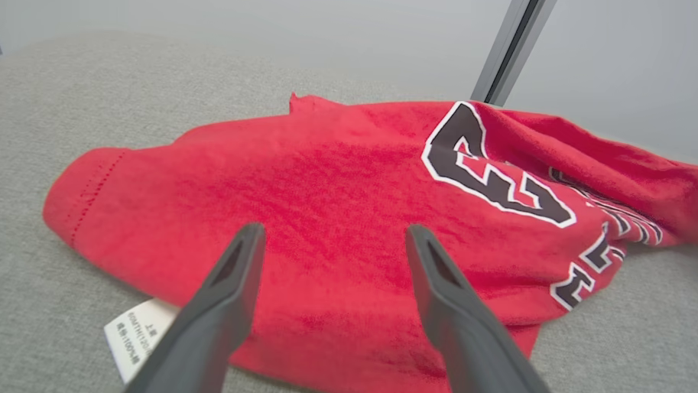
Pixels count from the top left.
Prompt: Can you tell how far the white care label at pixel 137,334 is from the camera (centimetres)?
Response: The white care label at pixel 137,334 is at a depth of 14.5 centimetres.

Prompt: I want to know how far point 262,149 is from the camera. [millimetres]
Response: In camera coordinates, point 262,149 has a depth of 178 millimetres.

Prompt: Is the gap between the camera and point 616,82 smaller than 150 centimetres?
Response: yes

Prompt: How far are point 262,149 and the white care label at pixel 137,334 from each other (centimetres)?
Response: In the real scene, point 262,149 and the white care label at pixel 137,334 are separated by 9.4 centimetres, point to point.

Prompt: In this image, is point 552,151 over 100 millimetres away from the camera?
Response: yes

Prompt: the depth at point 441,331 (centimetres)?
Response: Along the camera's viewing axis, point 441,331 is 7.8 centimetres out.

